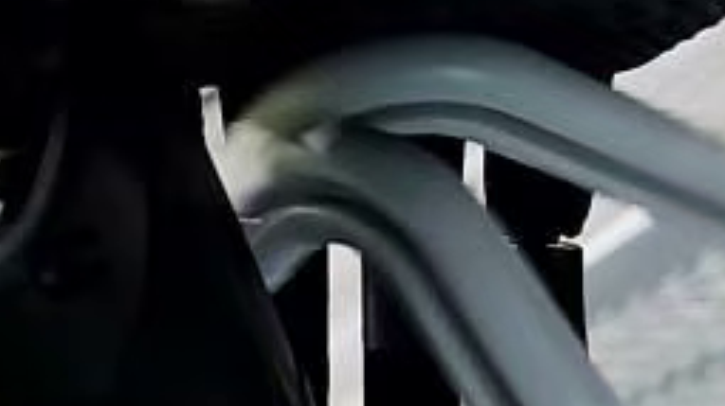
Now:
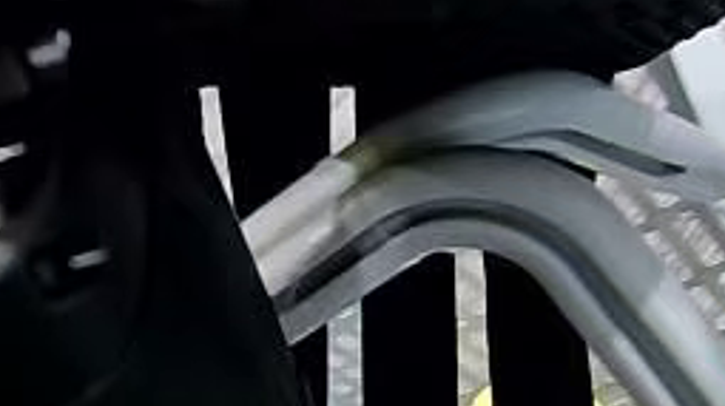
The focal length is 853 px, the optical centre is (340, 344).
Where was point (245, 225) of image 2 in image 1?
moved
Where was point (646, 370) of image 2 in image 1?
moved
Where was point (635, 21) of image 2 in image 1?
on the gripper
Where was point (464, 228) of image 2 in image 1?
moved
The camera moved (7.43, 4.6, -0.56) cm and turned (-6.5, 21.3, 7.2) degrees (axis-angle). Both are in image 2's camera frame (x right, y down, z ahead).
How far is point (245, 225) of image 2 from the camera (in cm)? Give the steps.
Same point in image 1: it moved, so can't triangulate
Depth by eye ≈ 9.5 cm
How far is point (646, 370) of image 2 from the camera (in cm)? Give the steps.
Same point in image 1: it moved, so can't triangulate
Depth by eye ≈ 10.0 cm
